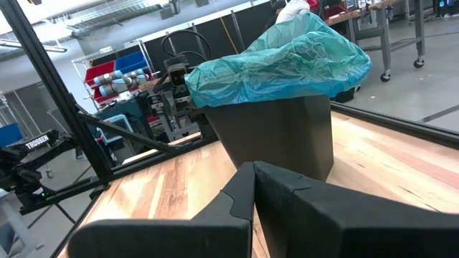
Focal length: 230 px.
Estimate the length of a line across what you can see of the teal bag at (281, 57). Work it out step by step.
True size: about 21.7 cm
Edges: (200, 65), (362, 51)
Apparent size = sqrt((362 - 200)^2 + (65 - 51)^2) = 163 px
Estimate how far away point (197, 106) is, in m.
0.353
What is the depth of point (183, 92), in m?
0.587
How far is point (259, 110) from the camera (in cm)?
31.8
